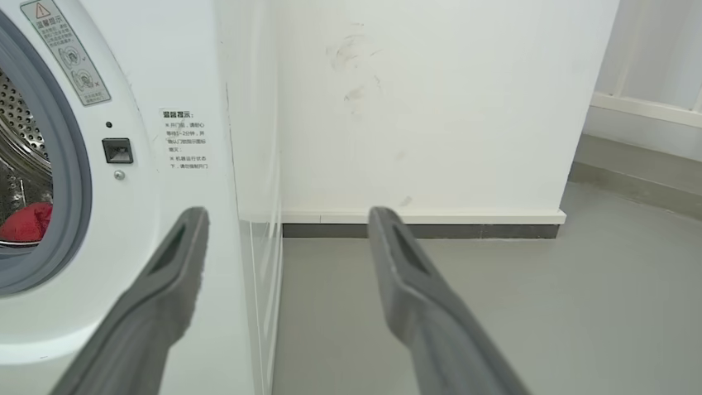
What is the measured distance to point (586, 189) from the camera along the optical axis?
4.489ft

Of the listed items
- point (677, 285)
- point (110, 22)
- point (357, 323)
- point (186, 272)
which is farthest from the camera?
point (677, 285)

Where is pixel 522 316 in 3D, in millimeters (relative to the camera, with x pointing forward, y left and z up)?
(867, -335, -235)

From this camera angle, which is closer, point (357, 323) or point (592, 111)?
point (357, 323)

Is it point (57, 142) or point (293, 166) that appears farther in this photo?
point (293, 166)

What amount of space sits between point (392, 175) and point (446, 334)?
938 mm

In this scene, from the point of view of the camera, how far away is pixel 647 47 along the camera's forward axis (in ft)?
4.529

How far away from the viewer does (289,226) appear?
107.1 cm

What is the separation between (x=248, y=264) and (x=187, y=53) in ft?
0.679

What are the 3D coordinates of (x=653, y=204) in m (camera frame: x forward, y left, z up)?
(1.283, -0.847, -0.021)

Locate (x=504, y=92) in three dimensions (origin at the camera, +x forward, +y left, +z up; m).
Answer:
(0.935, -0.324, 0.226)

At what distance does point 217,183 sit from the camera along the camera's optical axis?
0.319 meters

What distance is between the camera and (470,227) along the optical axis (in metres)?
1.081

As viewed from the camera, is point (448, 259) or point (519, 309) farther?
point (448, 259)

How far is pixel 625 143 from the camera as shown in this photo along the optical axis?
60.99 inches

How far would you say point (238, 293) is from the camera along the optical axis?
377 mm

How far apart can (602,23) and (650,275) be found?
0.553m

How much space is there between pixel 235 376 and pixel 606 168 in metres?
1.331

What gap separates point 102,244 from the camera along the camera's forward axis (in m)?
0.362

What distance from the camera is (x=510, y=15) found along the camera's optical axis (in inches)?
34.03

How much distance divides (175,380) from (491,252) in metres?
0.820

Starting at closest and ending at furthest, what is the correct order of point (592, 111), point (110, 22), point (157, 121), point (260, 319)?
point (110, 22)
point (157, 121)
point (260, 319)
point (592, 111)

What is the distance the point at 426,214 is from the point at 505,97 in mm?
320
